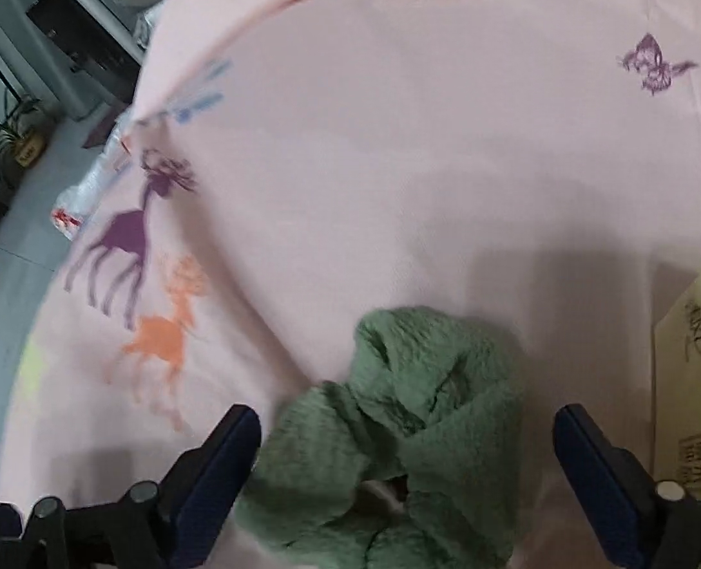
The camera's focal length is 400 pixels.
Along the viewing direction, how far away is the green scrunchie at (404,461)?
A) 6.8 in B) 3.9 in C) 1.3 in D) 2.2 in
B
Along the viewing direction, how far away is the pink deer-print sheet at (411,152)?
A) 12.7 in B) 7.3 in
B
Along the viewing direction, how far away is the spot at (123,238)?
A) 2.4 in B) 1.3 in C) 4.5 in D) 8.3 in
D
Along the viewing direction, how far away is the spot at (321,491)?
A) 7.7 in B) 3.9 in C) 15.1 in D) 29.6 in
B
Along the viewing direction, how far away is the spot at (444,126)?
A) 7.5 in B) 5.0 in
A
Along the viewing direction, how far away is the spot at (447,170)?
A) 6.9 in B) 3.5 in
A
